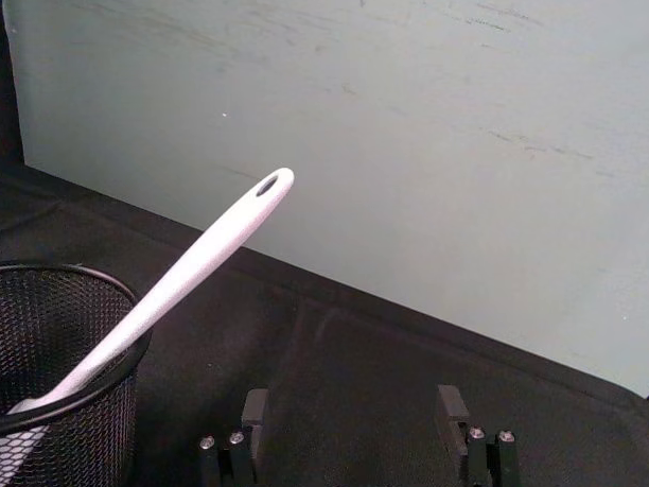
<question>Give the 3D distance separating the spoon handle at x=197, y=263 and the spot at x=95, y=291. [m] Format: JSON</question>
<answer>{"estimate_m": 0.071}</answer>
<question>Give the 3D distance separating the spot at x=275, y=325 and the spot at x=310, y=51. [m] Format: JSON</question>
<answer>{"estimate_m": 0.449}</answer>
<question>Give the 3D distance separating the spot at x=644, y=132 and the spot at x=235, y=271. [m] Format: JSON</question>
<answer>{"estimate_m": 0.570}</answer>
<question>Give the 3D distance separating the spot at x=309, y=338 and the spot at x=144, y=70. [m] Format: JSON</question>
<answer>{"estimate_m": 0.589}</answer>
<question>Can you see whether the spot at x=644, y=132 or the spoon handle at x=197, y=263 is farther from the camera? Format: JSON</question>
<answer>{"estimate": "spot at x=644, y=132"}</answer>
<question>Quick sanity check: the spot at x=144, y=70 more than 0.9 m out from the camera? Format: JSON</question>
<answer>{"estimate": false}</answer>
